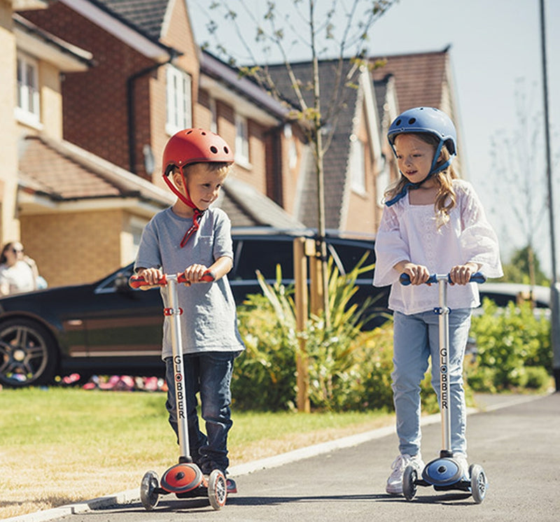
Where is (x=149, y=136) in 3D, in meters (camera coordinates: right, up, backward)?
(-2.54, 2.42, -22.03)

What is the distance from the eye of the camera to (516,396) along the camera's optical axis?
14836 millimetres

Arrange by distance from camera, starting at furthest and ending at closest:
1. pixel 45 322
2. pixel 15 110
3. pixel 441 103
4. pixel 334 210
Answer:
1. pixel 441 103
2. pixel 334 210
3. pixel 15 110
4. pixel 45 322

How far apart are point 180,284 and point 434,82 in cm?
3785

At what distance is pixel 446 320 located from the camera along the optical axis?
5.47m

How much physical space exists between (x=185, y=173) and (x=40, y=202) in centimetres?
1311

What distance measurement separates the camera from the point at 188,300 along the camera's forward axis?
5.53m

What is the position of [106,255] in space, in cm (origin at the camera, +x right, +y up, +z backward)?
(-299, 9, -1952)

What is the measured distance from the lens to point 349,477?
6441 mm

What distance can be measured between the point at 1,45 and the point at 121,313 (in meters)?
6.58

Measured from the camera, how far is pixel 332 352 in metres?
10.7

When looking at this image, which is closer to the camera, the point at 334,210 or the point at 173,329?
the point at 173,329

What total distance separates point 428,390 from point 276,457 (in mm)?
3754

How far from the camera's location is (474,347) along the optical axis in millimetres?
14070

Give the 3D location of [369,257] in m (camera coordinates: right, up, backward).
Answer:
(0.98, 0.03, -12.38)

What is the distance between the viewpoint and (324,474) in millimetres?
6594

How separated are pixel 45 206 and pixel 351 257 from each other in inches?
307

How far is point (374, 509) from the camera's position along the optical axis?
526cm

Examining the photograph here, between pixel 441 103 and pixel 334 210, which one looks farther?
pixel 441 103

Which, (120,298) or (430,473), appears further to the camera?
(120,298)

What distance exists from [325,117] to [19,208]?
858 centimetres

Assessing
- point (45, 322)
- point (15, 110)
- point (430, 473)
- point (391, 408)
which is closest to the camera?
point (430, 473)

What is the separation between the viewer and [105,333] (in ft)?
41.5
